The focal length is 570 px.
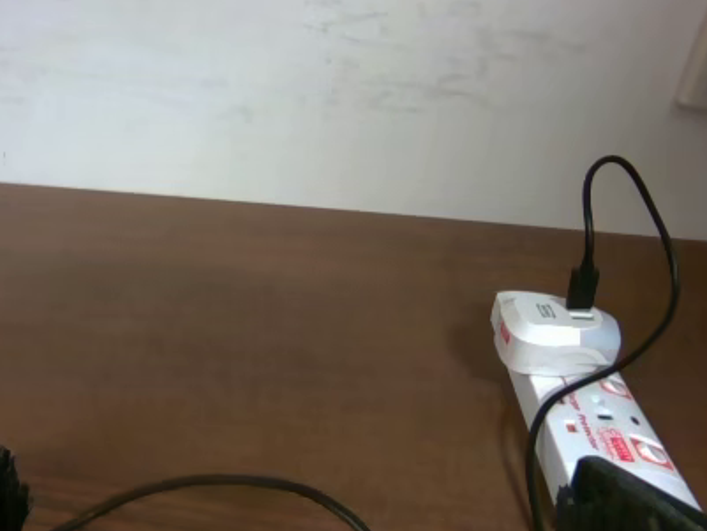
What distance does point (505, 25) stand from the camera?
0.545m

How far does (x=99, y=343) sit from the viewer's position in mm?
385

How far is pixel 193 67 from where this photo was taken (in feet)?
1.821

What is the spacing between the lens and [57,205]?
0.570 meters

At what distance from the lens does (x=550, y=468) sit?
0.315m

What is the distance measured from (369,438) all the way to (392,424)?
0.78 inches

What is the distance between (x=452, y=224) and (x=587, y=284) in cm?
26.4

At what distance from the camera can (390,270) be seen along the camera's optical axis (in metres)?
0.522

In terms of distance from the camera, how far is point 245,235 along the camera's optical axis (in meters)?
0.553

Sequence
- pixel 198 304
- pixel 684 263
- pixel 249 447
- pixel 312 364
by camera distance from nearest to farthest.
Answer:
1. pixel 249 447
2. pixel 312 364
3. pixel 198 304
4. pixel 684 263

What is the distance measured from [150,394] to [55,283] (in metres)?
0.165

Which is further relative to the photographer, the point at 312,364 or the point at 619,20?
the point at 619,20

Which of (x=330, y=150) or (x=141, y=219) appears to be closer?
(x=141, y=219)

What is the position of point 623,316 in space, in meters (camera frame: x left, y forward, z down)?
(-0.221, 0.494, 0.042)

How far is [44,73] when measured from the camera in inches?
21.77

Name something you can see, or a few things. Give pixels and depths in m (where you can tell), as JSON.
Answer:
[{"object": "white wall", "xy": [268, 60], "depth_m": 0.554}, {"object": "cable", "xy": [215, 480]}, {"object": "strip", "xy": [603, 422], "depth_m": 0.335}]

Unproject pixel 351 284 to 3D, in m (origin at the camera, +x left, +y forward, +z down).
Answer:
(0.003, 0.493, 0.017)

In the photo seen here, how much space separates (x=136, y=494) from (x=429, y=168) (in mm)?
436
